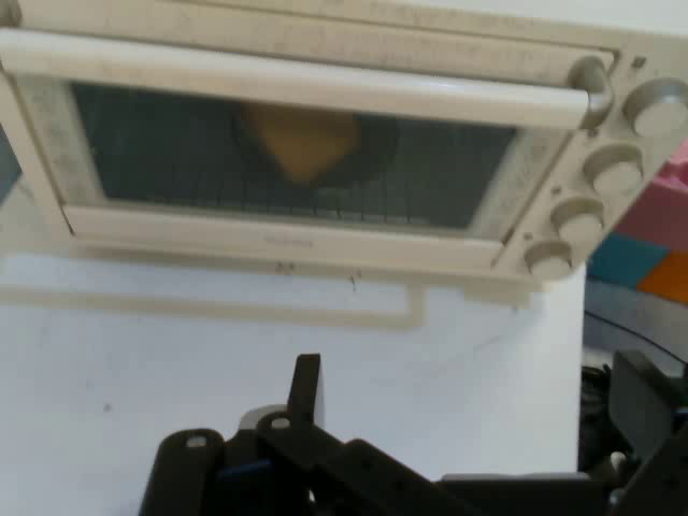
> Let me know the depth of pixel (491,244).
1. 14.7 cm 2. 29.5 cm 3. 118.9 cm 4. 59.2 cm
4.
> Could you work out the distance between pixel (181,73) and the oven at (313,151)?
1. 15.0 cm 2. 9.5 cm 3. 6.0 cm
1.
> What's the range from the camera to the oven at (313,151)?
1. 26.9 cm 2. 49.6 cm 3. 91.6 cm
2.
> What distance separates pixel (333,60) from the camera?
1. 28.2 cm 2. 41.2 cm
2.
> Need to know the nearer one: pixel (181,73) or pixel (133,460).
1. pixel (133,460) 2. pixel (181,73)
2.
